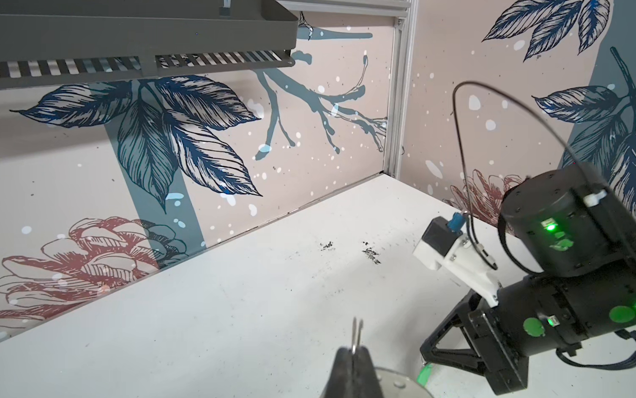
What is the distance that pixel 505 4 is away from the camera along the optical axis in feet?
1.695

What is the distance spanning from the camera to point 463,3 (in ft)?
1.903

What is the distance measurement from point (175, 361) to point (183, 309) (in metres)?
0.086

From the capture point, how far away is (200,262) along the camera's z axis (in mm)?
568

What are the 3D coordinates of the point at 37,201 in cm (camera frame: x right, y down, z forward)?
(-39.7, 0.3, 45.8)

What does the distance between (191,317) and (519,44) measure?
0.744 m

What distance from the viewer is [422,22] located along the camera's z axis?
2.210 ft

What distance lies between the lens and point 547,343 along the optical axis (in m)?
0.220

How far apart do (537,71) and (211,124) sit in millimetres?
631

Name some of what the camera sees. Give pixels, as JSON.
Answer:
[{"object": "keyring", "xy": [411, 397]}, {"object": "little metal ring", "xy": [357, 333]}]

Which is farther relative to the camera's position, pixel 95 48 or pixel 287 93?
pixel 287 93

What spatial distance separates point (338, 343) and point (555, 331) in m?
0.272

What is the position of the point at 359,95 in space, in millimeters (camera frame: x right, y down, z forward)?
(113, -254, 739)

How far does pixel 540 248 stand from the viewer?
0.203m

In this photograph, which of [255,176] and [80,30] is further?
[255,176]

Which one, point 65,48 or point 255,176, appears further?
point 255,176

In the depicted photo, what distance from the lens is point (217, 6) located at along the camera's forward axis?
0.447 metres

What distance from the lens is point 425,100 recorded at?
0.732m
